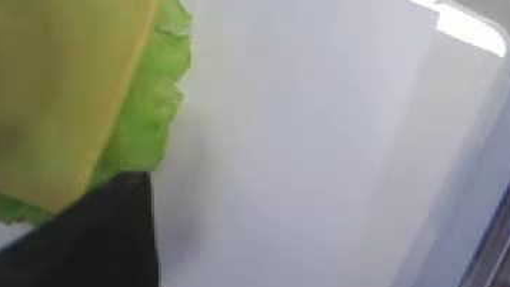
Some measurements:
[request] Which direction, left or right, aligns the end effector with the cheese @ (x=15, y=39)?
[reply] left
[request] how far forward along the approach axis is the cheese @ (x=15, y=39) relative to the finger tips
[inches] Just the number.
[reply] 4.7
